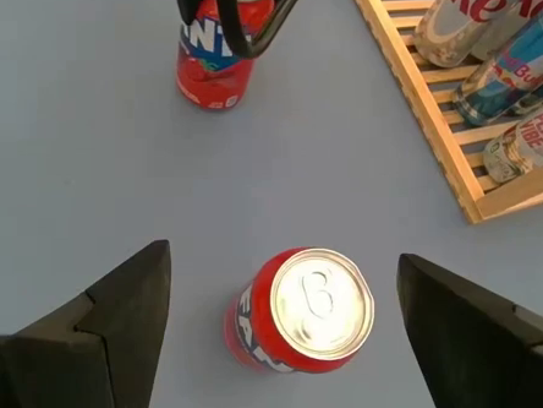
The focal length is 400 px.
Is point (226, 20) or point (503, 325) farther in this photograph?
point (226, 20)

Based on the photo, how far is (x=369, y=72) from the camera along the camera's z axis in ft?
1.438

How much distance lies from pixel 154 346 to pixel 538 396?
2.82 inches

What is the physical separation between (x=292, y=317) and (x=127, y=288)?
13.0cm

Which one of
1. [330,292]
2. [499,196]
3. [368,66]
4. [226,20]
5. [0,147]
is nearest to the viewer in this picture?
[330,292]

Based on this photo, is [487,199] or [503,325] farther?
[487,199]

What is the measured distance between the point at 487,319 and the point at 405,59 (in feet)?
1.347

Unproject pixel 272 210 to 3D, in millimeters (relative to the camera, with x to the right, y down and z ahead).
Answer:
(0, 5, 341)

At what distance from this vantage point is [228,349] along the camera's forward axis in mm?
288

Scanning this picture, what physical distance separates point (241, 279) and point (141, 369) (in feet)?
0.787

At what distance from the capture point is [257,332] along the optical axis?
200mm

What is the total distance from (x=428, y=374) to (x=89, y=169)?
0.289 m

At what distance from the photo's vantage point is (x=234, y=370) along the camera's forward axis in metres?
0.284

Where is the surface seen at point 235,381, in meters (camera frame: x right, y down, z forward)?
(-0.026, 0.125, 0.281)

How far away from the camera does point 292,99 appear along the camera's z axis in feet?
1.292

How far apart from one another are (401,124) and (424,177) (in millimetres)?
61

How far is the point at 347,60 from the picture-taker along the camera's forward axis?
1.430 feet

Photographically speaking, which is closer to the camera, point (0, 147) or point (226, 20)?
point (226, 20)

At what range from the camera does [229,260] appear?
314 mm

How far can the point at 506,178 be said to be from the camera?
40.5 centimetres

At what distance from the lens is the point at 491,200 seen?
1.211 feet

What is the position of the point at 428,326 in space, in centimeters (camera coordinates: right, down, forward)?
(3.8, 2.9, 9.7)

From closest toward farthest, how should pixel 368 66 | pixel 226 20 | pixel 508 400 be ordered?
1. pixel 508 400
2. pixel 226 20
3. pixel 368 66
